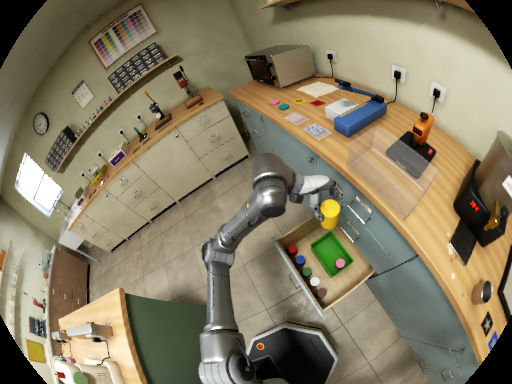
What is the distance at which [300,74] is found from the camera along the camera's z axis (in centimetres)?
97.2

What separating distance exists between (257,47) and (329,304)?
2.426m

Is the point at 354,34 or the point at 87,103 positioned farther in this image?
the point at 87,103

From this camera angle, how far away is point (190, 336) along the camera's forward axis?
702 millimetres

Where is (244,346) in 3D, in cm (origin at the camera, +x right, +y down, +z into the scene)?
(-2.8, 37.4, 29.4)

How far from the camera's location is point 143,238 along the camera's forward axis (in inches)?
72.65

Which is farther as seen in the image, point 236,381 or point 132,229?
point 132,229

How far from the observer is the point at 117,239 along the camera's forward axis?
177.9cm

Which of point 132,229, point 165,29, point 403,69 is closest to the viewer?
point 403,69

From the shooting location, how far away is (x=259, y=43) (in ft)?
4.564

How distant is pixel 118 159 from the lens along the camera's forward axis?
1.363 metres

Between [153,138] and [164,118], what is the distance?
274 millimetres

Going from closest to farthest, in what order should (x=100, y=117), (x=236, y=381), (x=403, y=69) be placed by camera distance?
1. (x=236, y=381)
2. (x=403, y=69)
3. (x=100, y=117)

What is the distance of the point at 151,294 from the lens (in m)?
1.351

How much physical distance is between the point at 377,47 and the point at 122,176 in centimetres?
224.3

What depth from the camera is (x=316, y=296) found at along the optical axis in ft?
2.980

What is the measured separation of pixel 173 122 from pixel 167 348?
5.424 feet

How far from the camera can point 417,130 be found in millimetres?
339

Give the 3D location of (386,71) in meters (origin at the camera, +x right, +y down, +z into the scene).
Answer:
(0.701, -0.648, 0.562)

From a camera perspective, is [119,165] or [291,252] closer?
[291,252]

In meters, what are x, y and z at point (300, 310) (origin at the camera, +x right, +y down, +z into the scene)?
(0.311, 0.829, 0.969)

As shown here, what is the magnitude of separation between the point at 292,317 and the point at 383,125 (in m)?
1.273

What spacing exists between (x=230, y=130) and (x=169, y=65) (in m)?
1.083
